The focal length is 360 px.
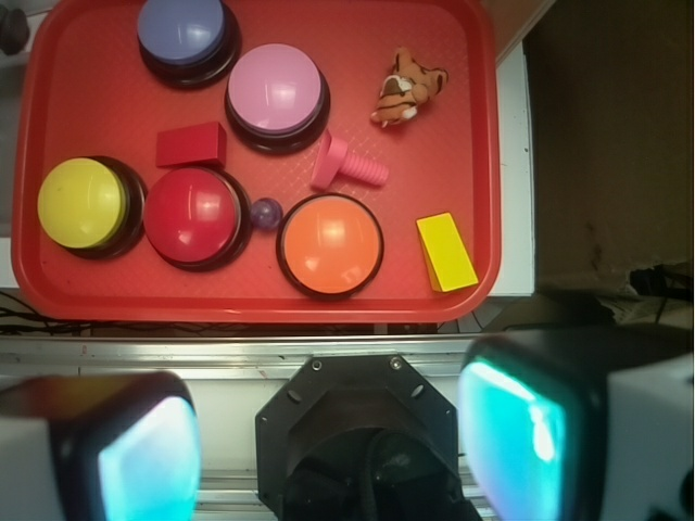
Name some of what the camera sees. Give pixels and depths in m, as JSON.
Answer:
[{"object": "red tray", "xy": [97, 121], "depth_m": 0.311}, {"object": "small orange plush tiger", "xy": [405, 89], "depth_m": 0.276}, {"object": "orange button", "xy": [329, 244], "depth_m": 0.280}]

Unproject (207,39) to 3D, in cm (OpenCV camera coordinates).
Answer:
(-10.1, -18.7, 28.5)

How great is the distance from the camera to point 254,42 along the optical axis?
0.316 meters

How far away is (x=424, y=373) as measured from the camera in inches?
11.83

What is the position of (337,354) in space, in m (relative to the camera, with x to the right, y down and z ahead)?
(0.006, 0.073, 0.295)

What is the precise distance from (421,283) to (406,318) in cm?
3.4

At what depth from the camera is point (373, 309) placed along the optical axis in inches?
11.74

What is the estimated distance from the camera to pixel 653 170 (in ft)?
0.870

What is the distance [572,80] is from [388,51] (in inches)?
6.97

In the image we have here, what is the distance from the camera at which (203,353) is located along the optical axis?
0.296 meters

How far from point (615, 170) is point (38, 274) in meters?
0.520

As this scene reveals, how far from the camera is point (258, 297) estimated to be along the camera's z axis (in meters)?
0.308

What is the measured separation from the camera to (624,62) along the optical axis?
272 mm

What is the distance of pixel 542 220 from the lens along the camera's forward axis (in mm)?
354

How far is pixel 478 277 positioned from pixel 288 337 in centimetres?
17.0
